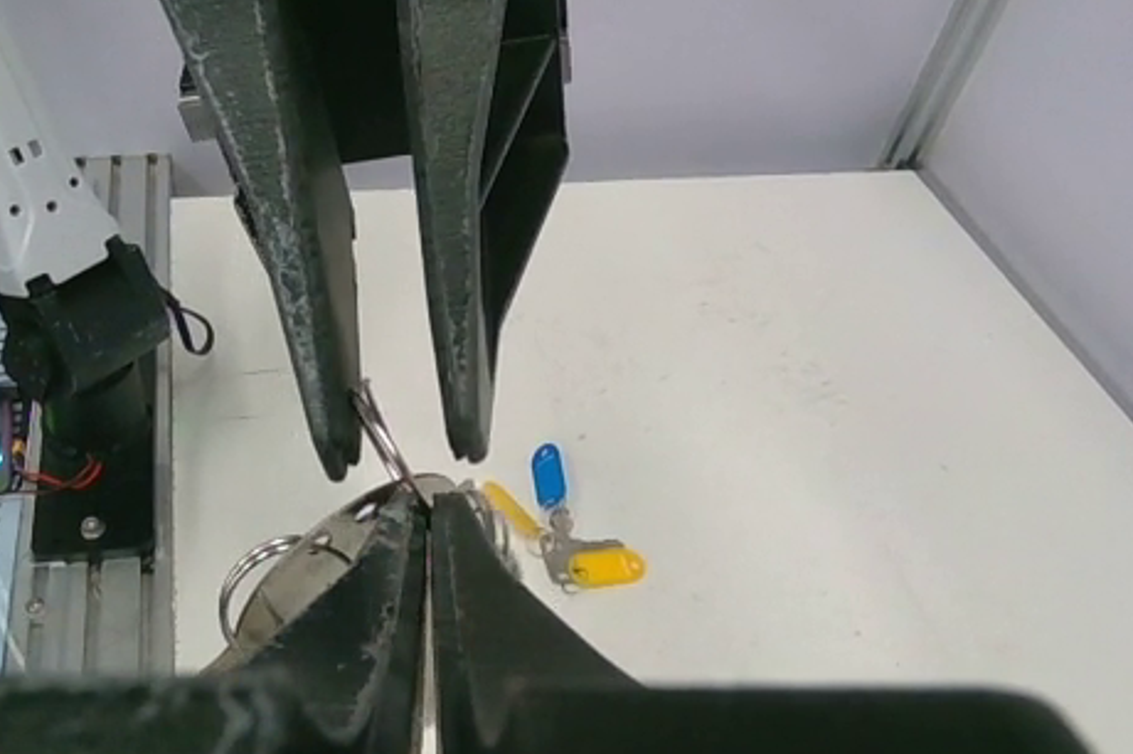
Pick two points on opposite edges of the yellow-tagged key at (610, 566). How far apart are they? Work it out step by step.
True size ≈ 4.7 cm
Opposite edges: (569, 572), (643, 562)
Apparent size = sqrt((643 - 569)^2 + (572 - 562)^2) = 75 px
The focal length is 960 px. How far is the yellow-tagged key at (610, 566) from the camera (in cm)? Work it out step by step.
Depth = focal length * true size / apparent size = 960 * 4.7 / 75 = 60.2 cm
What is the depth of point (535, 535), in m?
0.593
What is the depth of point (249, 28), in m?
0.137
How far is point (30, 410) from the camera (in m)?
0.633
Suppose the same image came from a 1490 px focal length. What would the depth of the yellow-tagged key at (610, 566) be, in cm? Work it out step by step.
Depth = focal length * true size / apparent size = 1490 * 4.7 / 75 = 93.4 cm
